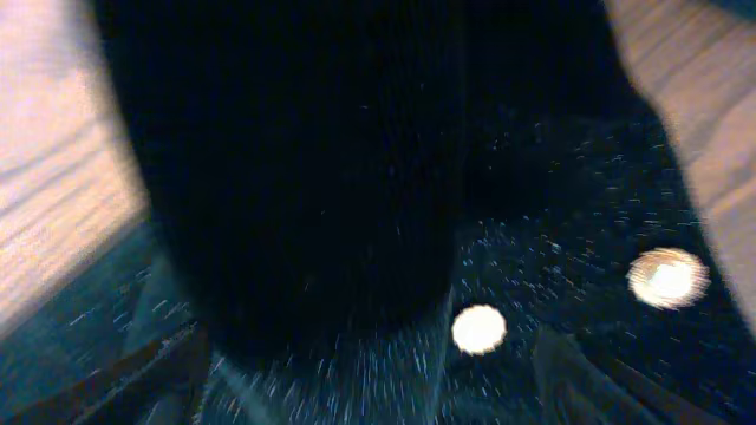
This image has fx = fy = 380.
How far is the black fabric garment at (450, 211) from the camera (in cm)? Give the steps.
Physical span ≈ 24.9 cm
Opposite edges: (154, 211), (692, 211)
Apparent span = 692 - 154 = 538 px
Distance = focal length * physical span / apparent span = 380 * 24.9 / 538 = 17.6 cm
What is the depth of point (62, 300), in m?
0.210
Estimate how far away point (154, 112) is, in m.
0.188
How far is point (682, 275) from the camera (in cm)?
16.4
